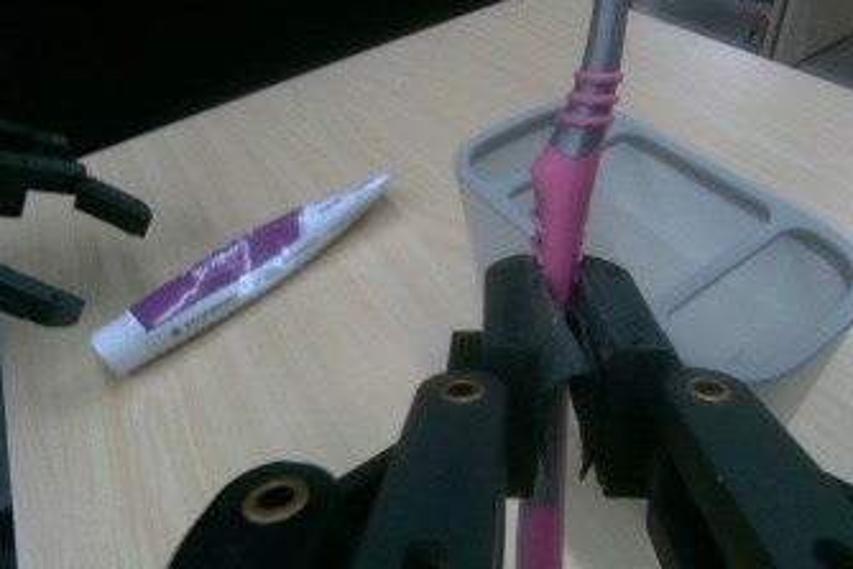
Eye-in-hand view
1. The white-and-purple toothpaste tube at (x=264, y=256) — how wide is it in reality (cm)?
3.5 cm
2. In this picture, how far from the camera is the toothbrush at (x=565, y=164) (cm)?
9.1 cm
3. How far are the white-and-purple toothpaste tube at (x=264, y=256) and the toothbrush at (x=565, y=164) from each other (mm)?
285 mm
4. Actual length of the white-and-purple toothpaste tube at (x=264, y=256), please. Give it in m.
0.186 m
